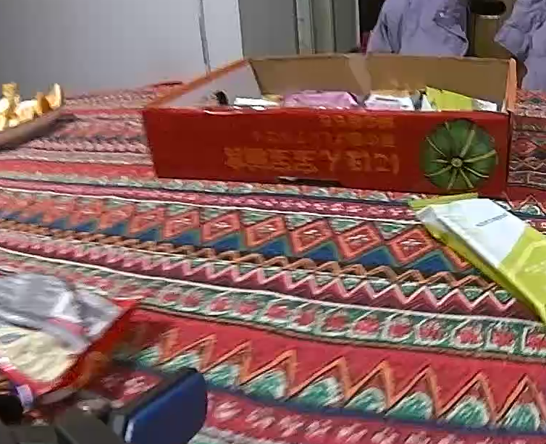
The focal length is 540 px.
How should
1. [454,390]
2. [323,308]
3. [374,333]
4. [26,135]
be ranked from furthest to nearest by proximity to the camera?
[26,135] > [323,308] > [374,333] > [454,390]

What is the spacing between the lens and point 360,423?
0.219m

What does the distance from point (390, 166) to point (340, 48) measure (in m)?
4.431

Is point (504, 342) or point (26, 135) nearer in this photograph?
point (504, 342)

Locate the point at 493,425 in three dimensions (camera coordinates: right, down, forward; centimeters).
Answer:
(9.1, 8.7, 20.3)

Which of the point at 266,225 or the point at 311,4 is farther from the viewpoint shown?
the point at 311,4

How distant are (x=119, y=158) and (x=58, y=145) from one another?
5.97 inches

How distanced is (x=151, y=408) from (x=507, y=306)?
0.753 feet

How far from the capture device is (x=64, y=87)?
3.589 m

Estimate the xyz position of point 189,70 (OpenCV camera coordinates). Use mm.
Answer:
(-527, -906, 3155)

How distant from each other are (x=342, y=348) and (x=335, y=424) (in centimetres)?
5.1

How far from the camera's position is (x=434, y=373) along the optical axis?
0.239m

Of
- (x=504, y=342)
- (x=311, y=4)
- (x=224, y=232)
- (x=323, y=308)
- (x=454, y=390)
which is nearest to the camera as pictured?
(x=454, y=390)

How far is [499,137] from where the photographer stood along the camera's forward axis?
363mm

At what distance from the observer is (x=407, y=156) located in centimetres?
39.9

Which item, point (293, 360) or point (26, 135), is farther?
point (26, 135)

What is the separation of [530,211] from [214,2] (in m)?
2.861

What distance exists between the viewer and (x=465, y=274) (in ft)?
1.002

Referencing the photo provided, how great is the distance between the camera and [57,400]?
242 mm

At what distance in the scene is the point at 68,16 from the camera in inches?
129.99

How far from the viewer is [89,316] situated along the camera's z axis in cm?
28.2

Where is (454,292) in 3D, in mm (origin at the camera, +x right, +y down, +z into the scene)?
(103, 41, 293)

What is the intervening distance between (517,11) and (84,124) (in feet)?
3.186
